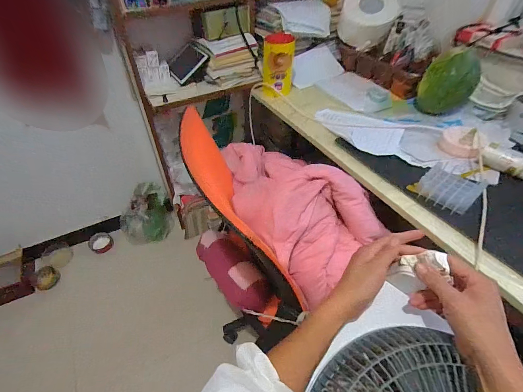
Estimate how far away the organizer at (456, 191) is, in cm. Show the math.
Edges: (421, 177), (476, 199)
Actual size ≈ 13.1 cm
Apparent size = √((476 − 421)² + (199 − 177)²) = 59 px
Focal length ≈ 280 px
Depth = focal length × actual size ÷ apparent size = 280 × 13.1 ÷ 59 = 62.2 cm
